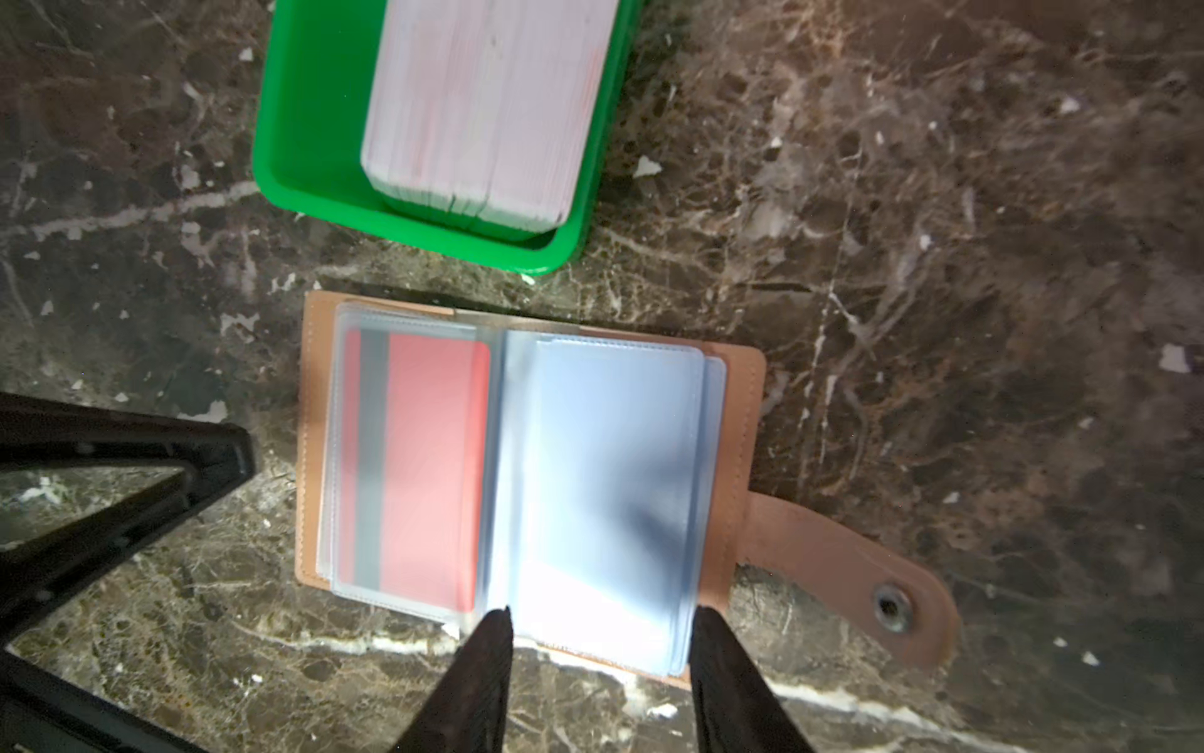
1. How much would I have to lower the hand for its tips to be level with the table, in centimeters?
~4.9 centimetres.
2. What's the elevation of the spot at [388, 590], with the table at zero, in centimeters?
~1.9 centimetres.
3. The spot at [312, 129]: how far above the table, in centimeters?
~3.7 centimetres.
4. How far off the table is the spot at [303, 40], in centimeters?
~4.0 centimetres.
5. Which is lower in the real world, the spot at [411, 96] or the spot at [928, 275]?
The spot at [928, 275].
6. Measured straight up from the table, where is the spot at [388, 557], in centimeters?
~2.0 centimetres.
